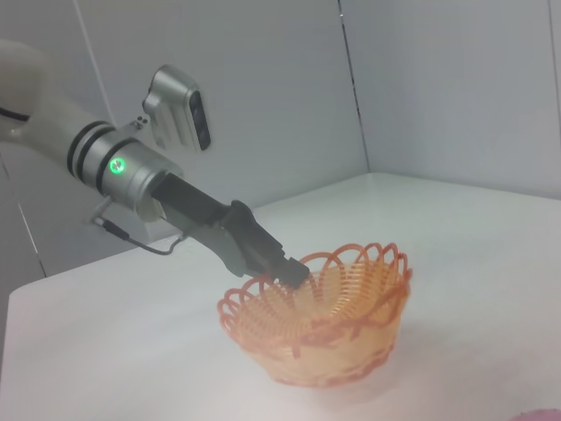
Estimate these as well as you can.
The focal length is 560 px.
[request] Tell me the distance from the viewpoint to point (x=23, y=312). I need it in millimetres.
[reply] 666 millimetres
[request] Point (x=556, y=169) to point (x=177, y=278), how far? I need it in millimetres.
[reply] 448 millimetres
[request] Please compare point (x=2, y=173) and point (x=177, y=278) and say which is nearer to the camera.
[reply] point (x=177, y=278)
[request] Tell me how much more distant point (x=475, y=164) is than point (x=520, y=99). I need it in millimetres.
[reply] 99 millimetres
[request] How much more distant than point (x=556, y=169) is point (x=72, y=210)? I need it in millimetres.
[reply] 541 millimetres
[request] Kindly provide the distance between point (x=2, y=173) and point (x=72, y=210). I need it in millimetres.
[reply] 146 millimetres
